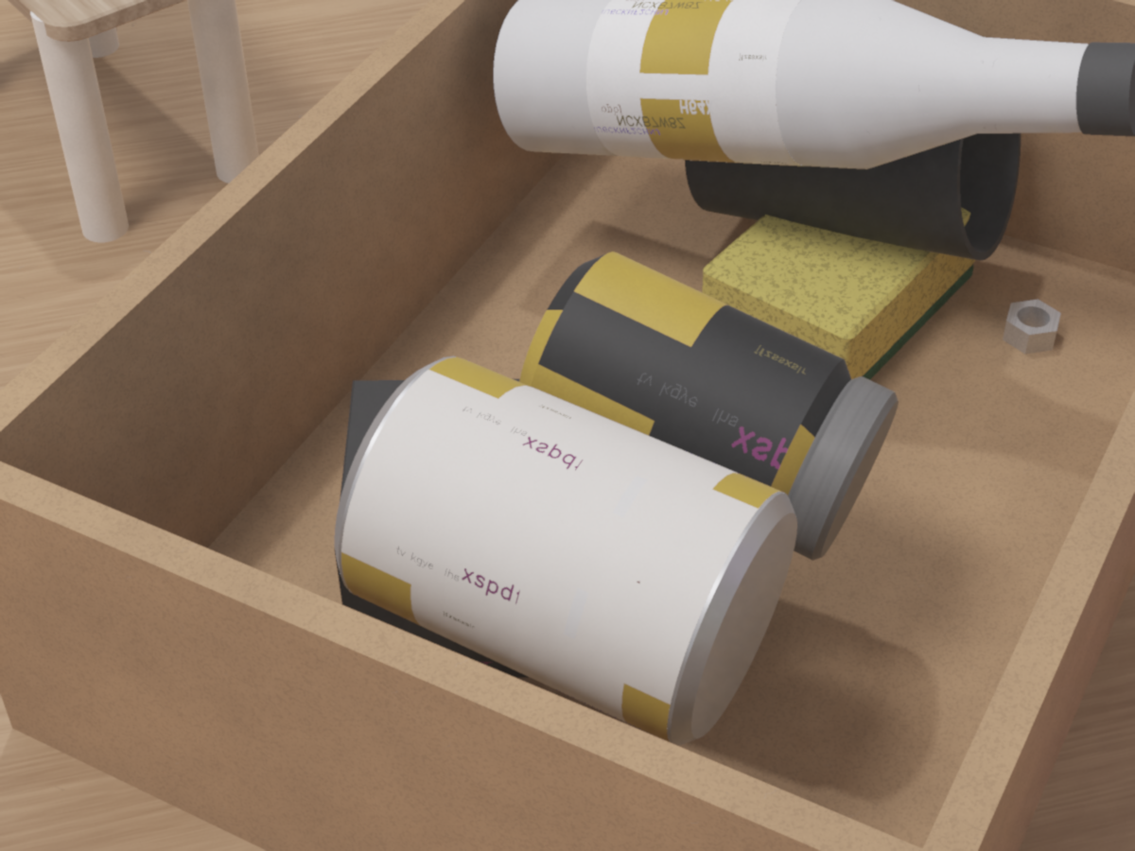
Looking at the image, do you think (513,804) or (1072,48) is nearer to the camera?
(513,804)

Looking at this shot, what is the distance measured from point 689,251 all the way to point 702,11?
132 millimetres

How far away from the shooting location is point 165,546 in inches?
19.42

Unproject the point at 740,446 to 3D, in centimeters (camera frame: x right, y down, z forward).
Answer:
(5.0, 0.6, 54.1)

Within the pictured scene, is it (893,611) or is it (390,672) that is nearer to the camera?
(390,672)

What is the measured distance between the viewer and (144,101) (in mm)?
856

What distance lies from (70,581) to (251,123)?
0.328 meters

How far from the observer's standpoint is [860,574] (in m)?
0.640

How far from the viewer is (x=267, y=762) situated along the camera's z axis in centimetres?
52.8

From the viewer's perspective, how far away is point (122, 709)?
552 mm

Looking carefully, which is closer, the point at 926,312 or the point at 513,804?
the point at 513,804

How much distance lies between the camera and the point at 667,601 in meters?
0.471

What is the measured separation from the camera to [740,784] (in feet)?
1.433

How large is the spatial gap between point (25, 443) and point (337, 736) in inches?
5.06

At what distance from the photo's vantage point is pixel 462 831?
0.499m

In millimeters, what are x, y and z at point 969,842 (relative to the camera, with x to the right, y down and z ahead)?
(91, 95, 425)

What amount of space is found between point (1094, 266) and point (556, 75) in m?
0.240

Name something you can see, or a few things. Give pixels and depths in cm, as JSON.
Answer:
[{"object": "bottle", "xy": [788, 81], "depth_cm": 63.5}, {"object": "nut", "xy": [1038, 323], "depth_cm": 73.0}]
